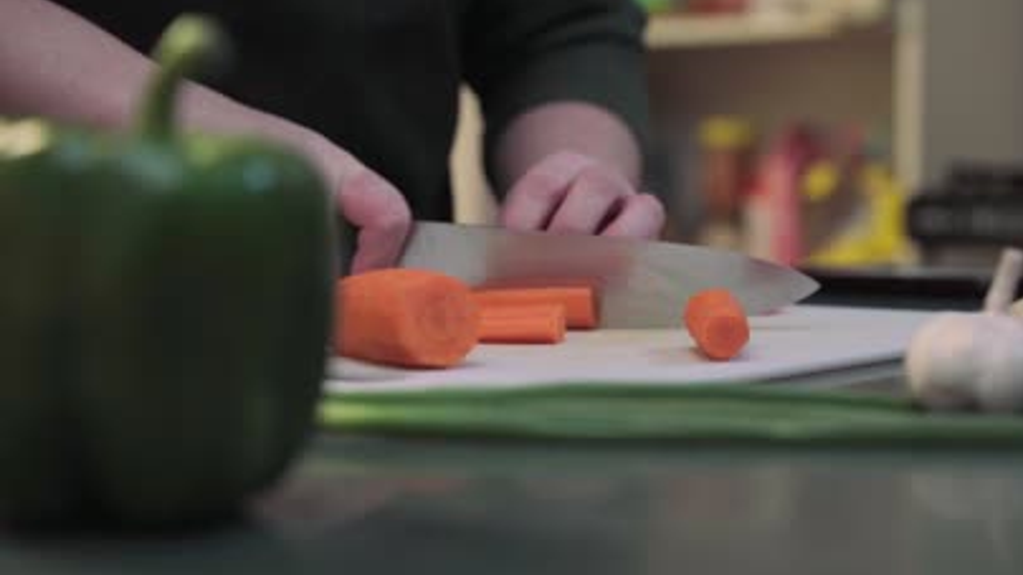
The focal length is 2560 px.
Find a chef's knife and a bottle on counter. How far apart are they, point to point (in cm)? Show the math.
Chef's knife: at (606, 267), depth ~ 133.3 cm
Bottle on counter: at (722, 178), depth ~ 332.3 cm
Offset across the image ~ 20.7 cm
Depth offset = 332.3 - 133.3 = 199.0 cm
Straight-line distance = sqrt(offset across the image**2 + depth offset**2) = sqrt(20.7**2 + 199.0**2) = 200.1 cm
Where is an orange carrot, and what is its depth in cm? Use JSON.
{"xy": [406, 317], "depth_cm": 110.3}
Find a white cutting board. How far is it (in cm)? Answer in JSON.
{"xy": [662, 355], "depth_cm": 120.4}
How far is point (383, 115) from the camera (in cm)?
178.3
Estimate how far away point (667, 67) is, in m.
3.549
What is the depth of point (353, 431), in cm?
95.9
